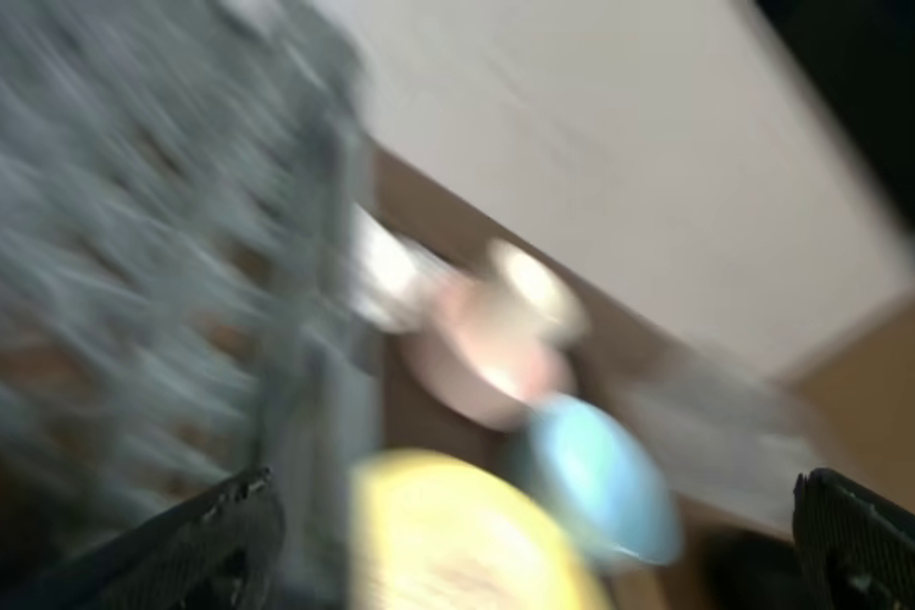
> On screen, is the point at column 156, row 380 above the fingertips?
yep
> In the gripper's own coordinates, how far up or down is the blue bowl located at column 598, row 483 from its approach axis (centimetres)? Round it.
down 23 centimetres
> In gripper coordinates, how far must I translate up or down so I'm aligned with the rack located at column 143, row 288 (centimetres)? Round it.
down 3 centimetres
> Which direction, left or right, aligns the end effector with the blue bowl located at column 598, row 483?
right
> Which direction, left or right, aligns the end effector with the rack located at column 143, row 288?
left
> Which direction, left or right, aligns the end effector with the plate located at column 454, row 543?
left
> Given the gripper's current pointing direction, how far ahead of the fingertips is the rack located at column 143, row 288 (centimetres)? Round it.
16 centimetres
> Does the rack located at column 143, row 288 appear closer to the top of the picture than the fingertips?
yep
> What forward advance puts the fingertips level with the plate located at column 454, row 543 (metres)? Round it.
0.13 metres
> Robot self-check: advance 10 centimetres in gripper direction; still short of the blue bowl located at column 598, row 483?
yep
